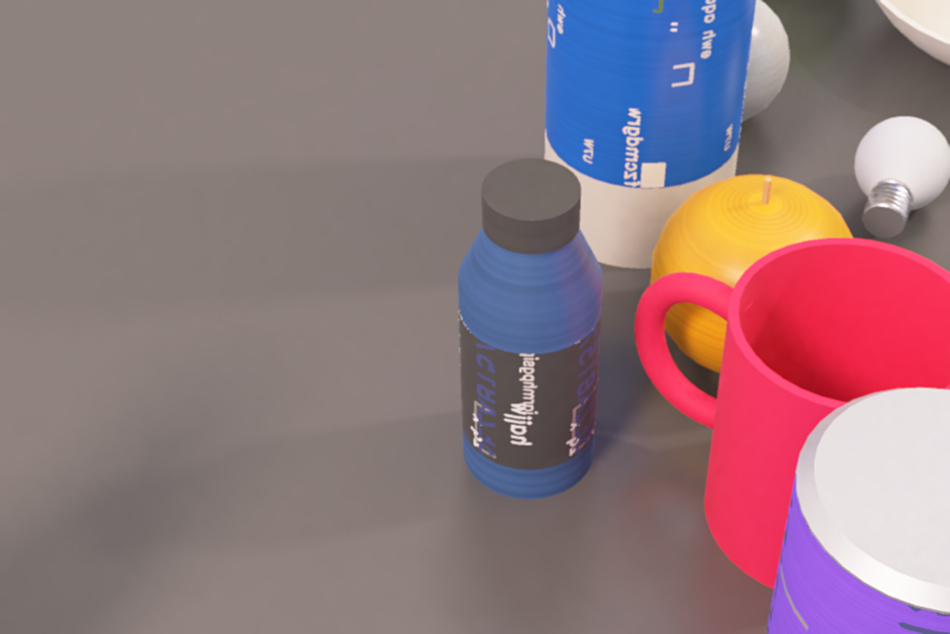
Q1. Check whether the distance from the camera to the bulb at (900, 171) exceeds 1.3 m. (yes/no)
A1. No.

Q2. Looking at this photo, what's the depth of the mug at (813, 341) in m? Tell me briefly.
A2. About 0.527 m.

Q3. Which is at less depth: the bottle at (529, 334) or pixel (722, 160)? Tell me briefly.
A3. Looks like the bottle at (529, 334).

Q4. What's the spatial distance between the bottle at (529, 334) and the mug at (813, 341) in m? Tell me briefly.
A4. Looks like 0.105 m.

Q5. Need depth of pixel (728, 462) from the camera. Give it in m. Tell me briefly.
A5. 0.495 m.

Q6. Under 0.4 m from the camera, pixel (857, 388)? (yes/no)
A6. No.

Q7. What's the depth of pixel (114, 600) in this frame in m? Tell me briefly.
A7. Around 0.509 m.

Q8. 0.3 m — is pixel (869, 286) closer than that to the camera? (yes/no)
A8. No.

